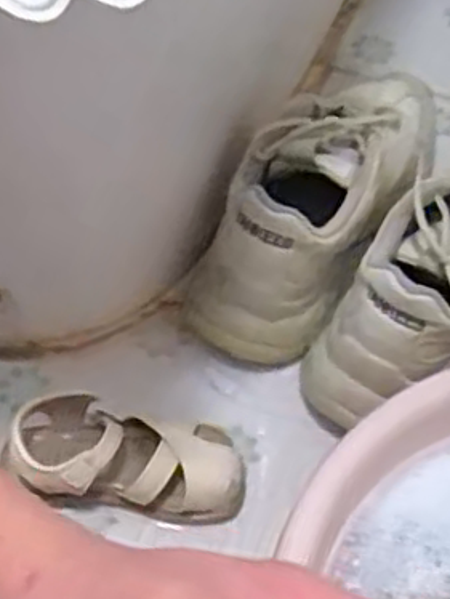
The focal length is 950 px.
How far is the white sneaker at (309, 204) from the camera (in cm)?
70.5
